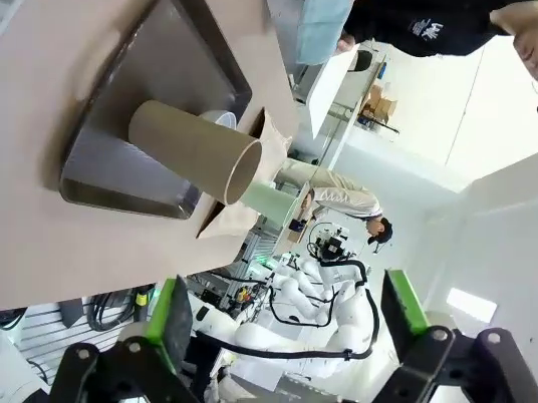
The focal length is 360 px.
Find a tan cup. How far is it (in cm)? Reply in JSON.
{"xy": [217, 157], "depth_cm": 38.4}
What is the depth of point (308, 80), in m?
1.442
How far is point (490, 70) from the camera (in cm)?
470.6
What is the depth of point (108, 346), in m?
0.861
